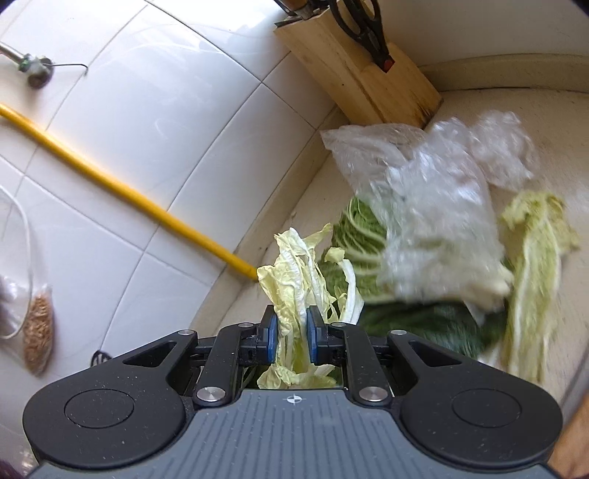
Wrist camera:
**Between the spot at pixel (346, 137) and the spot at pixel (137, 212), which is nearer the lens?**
spot at pixel (346, 137)

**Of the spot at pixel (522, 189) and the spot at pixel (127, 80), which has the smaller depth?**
spot at pixel (522, 189)

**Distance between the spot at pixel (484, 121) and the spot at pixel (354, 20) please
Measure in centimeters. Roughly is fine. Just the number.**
17

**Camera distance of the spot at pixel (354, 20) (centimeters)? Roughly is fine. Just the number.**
21

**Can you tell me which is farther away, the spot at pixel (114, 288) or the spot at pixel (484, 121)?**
spot at pixel (114, 288)

